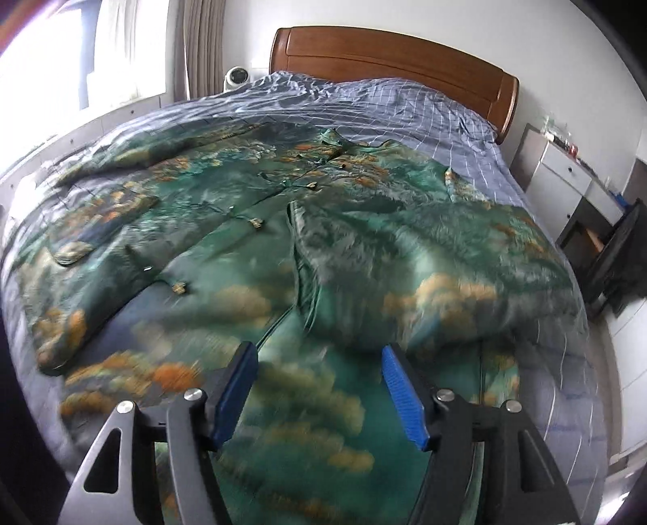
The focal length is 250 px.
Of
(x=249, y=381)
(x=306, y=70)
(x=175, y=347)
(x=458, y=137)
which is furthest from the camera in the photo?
(x=306, y=70)

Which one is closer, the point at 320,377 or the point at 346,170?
the point at 320,377

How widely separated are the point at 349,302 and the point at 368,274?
0.026 metres

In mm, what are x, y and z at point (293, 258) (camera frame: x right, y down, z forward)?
(-20, -15, 187)

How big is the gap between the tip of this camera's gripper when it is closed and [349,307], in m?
0.026

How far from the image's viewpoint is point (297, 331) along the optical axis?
141 mm

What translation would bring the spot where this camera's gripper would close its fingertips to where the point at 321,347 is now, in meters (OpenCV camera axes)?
(0.000, 0.002, 0.007)

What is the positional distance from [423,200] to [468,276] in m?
0.175

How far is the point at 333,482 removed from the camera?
84mm

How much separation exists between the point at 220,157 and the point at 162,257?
0.736 feet

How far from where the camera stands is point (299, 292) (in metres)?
0.161

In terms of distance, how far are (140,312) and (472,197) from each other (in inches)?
16.70

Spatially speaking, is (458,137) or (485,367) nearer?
(485,367)

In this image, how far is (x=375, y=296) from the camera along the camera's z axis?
13.9cm

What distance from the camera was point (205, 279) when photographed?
0.162 meters

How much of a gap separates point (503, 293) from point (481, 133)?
1.206m

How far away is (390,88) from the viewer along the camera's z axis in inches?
40.01

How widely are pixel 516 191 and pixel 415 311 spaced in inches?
26.18

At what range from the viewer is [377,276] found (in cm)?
14.8

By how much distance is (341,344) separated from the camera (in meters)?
0.136

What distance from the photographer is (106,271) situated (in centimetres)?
14.6

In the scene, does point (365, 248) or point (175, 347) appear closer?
point (175, 347)

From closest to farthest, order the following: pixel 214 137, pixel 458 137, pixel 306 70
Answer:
pixel 214 137 < pixel 458 137 < pixel 306 70

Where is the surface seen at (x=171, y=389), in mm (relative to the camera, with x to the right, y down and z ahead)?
(-78, 58, 106)

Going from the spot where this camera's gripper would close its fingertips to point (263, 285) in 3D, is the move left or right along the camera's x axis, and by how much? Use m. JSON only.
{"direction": "left", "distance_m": 0.039}

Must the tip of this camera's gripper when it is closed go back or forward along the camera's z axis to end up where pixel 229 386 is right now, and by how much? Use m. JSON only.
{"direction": "back", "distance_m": 0.051}

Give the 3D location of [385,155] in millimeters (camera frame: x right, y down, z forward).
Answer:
(118, -220, 392)
